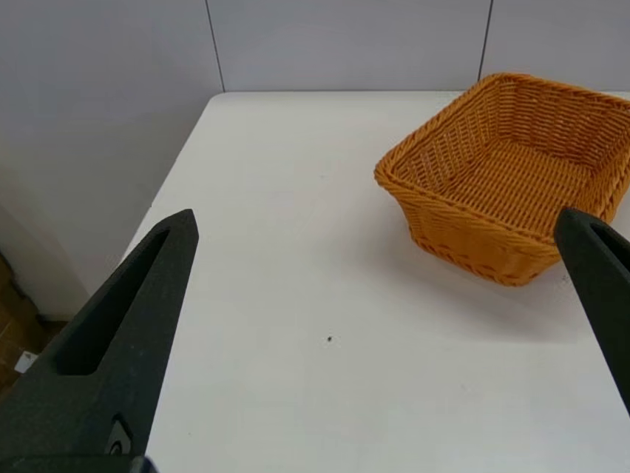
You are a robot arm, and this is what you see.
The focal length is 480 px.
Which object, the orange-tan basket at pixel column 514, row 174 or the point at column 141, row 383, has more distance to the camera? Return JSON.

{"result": "orange-tan basket at pixel column 514, row 174"}

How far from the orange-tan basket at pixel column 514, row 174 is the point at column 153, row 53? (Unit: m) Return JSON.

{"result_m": 0.557}

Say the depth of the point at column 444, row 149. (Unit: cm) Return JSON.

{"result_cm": 51.0}

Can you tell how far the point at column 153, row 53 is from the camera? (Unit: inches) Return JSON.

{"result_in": 29.3}

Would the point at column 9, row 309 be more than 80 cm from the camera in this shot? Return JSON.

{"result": true}

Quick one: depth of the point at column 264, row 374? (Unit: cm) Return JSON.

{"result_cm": 38.6}

